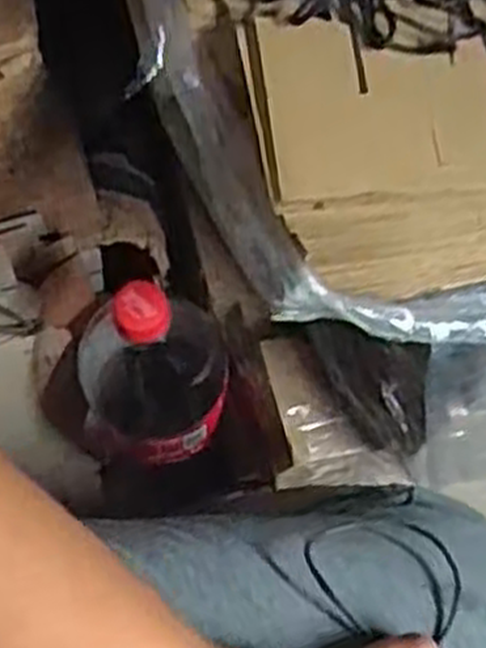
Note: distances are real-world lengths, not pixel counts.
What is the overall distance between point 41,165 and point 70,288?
88mm

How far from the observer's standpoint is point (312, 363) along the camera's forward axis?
0.626m

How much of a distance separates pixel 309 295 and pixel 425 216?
52mm

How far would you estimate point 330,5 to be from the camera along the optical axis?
1.322ft

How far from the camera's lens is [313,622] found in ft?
1.018

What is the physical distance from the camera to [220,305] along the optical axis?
0.635m

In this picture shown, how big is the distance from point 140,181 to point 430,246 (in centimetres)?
31.8

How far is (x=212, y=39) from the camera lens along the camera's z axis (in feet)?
1.354

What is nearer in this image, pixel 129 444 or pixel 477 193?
pixel 477 193

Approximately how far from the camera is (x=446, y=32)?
15.80 inches

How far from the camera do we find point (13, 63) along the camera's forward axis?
496 millimetres

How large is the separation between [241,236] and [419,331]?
0.080 m

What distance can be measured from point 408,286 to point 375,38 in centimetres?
9.6

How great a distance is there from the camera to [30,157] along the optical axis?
22.38 inches

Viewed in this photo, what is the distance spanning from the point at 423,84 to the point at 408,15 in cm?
2.9

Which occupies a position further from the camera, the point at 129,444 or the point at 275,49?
the point at 129,444

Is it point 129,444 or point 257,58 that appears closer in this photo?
point 257,58

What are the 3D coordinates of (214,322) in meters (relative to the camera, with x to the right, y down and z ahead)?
(-0.019, 0.000, 0.639)

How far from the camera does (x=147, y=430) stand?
1.992 ft

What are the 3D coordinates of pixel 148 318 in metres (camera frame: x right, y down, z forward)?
(-0.050, -0.002, 0.519)

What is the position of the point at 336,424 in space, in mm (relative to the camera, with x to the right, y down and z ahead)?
(57, 63, 597)
